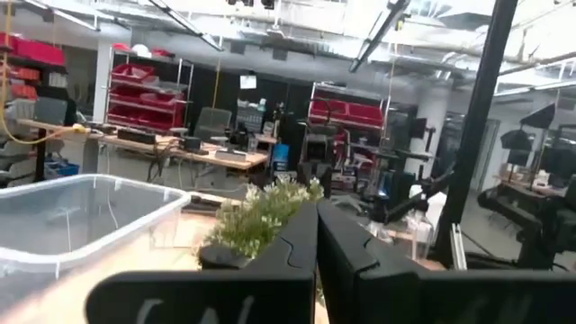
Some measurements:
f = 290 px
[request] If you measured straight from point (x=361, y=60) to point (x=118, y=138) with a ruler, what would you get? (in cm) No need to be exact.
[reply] Straight line: 367 cm.
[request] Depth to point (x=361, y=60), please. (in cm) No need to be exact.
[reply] Depth: 453 cm.
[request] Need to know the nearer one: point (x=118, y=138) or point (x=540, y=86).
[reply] Point (x=118, y=138) is nearer.
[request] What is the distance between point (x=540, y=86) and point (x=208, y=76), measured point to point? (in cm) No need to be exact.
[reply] I get 528 cm.
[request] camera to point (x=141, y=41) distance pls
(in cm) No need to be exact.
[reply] I'd estimate 484 cm.
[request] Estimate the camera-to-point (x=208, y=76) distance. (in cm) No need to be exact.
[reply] About 488 cm.
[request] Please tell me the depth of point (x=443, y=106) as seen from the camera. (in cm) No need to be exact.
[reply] 438 cm from the camera.
